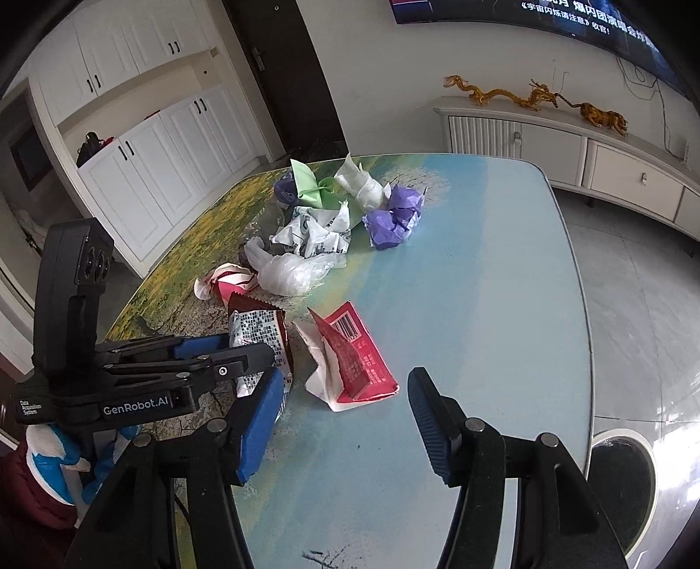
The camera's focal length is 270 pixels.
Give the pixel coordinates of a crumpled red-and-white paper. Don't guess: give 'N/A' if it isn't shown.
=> (227,280)
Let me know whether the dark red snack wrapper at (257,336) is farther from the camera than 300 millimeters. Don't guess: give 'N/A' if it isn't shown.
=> nope
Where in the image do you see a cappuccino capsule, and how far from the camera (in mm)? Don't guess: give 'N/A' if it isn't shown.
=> N/A
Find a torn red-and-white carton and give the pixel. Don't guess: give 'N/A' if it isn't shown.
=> (354,363)
